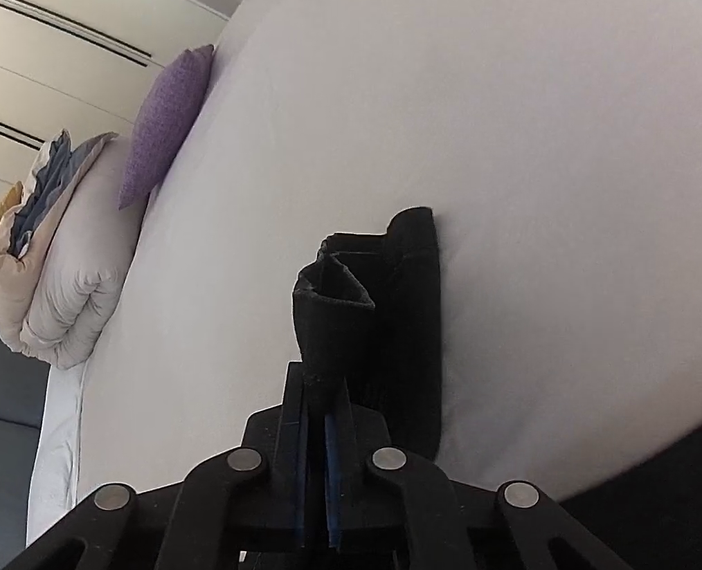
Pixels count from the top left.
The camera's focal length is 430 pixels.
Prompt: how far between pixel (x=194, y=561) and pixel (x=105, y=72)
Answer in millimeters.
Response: 2393 millimeters

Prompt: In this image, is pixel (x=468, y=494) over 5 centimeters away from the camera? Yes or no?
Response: yes

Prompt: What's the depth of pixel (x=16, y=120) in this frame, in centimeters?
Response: 172 centimeters

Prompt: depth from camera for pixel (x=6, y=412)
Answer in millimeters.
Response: 1254 millimeters

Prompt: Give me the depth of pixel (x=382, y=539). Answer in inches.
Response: 3 inches

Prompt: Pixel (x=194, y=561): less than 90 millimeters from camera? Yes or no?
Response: yes

